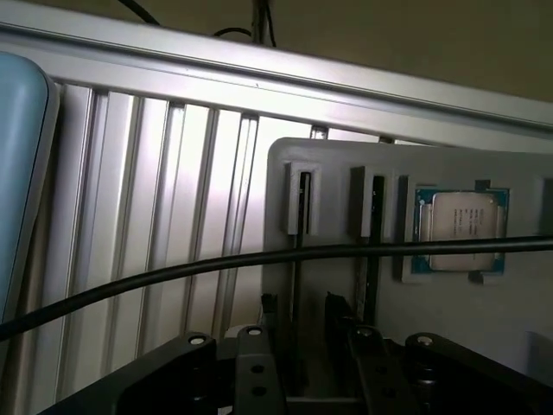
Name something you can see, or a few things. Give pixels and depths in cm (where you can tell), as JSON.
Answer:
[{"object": "black cable", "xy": [174, 273]}, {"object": "ram", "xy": [295, 290], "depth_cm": 18.5}, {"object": "grey holder", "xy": [337, 164], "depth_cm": 18.5}, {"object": "square silver processor", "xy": [457, 226], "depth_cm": 18.0}]

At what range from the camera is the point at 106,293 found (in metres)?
0.179

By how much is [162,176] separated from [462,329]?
0.193 metres

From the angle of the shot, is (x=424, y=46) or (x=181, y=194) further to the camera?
(x=424, y=46)

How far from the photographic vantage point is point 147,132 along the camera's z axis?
18.4 centimetres

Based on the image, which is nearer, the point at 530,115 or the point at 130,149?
the point at 130,149

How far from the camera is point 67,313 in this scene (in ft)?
0.593

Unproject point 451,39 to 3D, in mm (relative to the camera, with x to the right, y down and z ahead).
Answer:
(564, -553, 1080)

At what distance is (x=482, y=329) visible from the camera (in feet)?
0.649

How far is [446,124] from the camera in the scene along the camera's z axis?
0.652 feet

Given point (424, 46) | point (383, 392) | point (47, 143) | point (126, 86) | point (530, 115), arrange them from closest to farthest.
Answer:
1. point (383, 392)
2. point (47, 143)
3. point (126, 86)
4. point (530, 115)
5. point (424, 46)

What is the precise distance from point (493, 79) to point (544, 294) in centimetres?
115.5

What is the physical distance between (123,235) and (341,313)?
0.124 meters

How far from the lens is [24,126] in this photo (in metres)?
0.142

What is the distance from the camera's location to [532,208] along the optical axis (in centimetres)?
19.7

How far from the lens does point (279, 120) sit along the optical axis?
0.190 m

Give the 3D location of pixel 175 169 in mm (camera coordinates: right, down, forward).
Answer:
(-55, -23, 187)

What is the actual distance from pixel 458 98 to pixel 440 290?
113 millimetres
